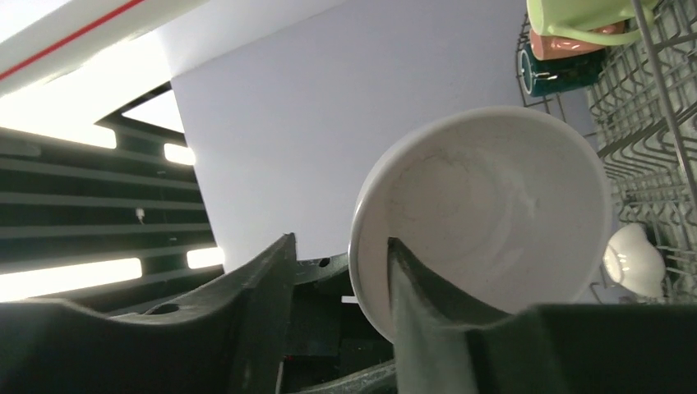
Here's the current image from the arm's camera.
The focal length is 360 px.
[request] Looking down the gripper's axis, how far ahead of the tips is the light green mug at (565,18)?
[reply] Close to 29.3 cm.
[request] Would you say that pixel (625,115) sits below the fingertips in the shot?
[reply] No.
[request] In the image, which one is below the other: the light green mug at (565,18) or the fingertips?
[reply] The fingertips appear below the light green mug at (565,18) in the image.
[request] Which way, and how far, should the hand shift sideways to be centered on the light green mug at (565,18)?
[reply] My estimate is 22.1 cm to the right.
